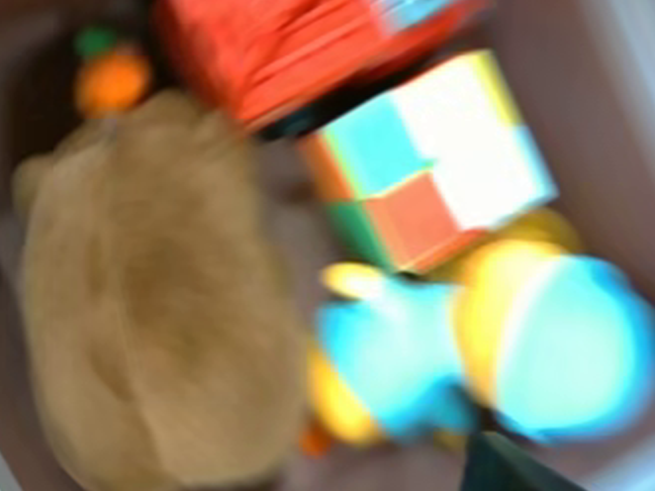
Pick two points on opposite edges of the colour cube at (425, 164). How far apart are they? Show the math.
True span ~ 5.4 cm
Opposite edges: (387, 91), (466, 244)
Apparent span = sqrt((466 - 387)**2 + (244 - 91)**2) = 172 px
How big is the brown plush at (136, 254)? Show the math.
True span ~ 10.4 cm
Opposite edges: (96, 121), (207, 485)
Apparent span = sqrt((207 - 96)**2 + (485 - 121)**2) = 381 px
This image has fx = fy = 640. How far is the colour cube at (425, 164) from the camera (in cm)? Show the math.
Distance = focal length * true span / apparent span = 640 * 5.4 / 172 = 20.1 cm
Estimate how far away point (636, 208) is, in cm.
18.8
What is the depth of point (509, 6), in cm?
19.6
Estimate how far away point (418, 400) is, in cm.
21.0
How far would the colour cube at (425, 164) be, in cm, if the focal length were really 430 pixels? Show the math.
Distance = focal length * true span / apparent span = 430 * 5.4 / 172 = 13.5 cm
